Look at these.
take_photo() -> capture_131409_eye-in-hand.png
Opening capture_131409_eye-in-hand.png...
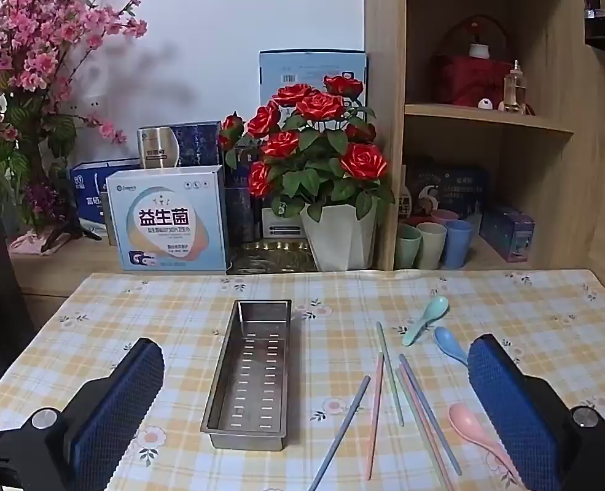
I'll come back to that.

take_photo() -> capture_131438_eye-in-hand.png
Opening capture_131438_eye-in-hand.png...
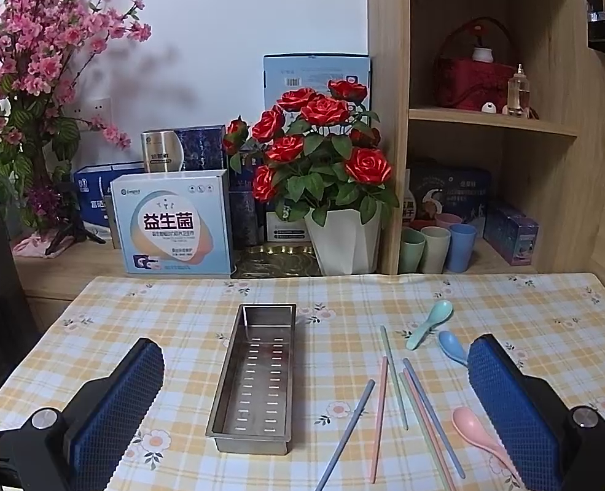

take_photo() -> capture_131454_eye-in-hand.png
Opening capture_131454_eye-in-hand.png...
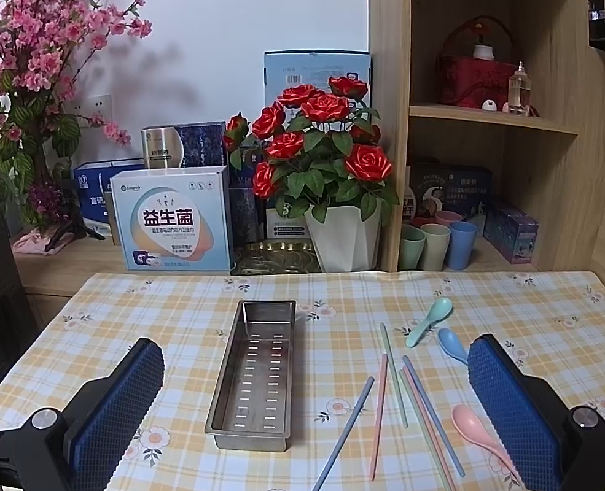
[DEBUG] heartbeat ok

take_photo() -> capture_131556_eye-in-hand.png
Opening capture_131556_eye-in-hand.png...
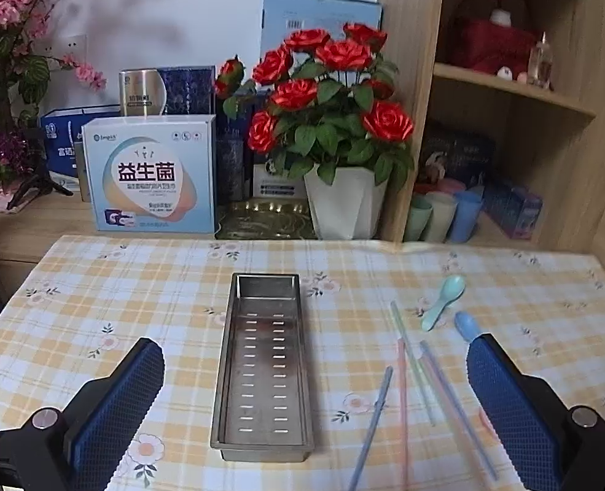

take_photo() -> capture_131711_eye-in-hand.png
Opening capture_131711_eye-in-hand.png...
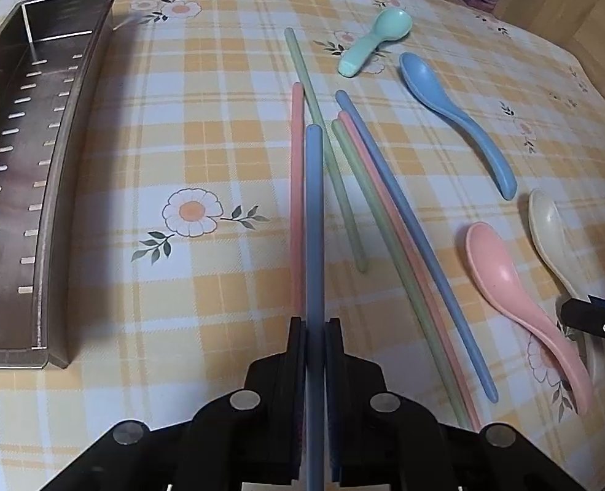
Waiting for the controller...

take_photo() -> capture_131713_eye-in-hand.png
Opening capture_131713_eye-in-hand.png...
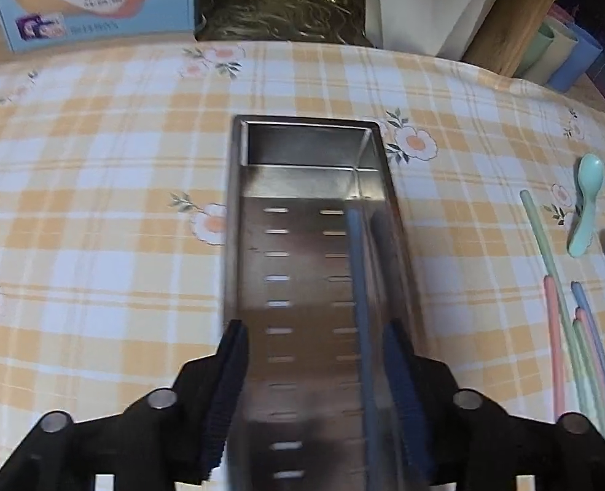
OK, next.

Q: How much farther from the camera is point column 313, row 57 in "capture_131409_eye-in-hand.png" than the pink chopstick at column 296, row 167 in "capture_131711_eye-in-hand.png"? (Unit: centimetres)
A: 64.8cm
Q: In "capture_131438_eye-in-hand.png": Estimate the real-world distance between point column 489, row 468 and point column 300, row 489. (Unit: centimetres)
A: 22.3cm
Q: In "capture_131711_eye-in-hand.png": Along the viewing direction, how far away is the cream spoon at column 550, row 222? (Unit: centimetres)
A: 23.8cm
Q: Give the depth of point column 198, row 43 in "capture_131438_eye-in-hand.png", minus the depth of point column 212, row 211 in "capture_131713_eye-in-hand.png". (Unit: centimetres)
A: 68.9cm
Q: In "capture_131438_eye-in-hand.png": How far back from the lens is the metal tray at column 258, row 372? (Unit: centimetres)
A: 53.8cm
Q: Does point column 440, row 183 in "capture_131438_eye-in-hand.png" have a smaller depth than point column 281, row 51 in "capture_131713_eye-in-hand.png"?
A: no
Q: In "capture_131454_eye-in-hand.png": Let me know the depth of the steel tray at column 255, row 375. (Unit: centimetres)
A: 52.4cm
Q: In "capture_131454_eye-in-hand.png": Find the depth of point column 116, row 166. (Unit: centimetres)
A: 98.2cm
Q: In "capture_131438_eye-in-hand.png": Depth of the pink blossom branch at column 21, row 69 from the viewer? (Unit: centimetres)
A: 71.8cm
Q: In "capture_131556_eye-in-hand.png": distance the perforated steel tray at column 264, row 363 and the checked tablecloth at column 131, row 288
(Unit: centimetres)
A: 25.8cm
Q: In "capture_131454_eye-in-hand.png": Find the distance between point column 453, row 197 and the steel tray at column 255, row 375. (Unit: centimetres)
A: 74.8cm
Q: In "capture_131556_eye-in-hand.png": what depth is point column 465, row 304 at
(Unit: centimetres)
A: 58.3cm
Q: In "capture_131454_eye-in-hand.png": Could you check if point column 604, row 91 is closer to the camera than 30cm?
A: no
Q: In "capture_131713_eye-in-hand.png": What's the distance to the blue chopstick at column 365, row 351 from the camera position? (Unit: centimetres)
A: 20.7cm
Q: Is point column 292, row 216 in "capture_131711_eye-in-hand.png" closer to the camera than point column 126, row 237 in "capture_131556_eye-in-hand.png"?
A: yes
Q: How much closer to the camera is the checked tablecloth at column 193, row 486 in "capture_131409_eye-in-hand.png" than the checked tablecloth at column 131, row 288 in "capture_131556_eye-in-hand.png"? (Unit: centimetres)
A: 21.1cm
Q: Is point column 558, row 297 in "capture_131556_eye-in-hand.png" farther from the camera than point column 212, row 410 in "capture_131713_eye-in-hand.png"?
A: yes
